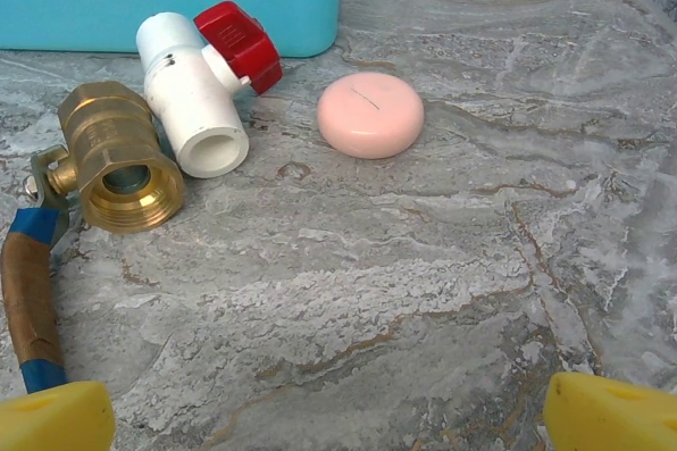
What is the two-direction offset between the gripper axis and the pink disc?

right by 2.0 cm / up by 3.5 cm

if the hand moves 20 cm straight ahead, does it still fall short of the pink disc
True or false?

false

